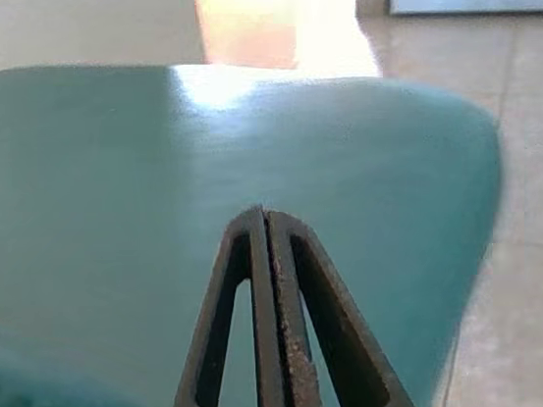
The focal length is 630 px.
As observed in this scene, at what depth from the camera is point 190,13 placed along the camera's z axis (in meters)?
1.090

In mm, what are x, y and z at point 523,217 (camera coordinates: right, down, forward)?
(482, 29, 1246)

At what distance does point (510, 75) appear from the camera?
1745 mm

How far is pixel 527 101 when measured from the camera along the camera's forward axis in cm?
161.7

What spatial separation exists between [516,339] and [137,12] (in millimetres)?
768

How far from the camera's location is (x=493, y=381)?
0.937 metres

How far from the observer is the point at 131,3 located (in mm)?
921

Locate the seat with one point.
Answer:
(132, 212)

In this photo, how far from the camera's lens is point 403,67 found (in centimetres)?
183.7

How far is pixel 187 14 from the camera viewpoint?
108.5 cm

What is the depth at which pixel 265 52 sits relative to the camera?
6.630ft

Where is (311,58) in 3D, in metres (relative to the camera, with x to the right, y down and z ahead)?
(0.120, -0.436, 1.957)

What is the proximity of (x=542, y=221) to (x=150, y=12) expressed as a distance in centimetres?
81.5
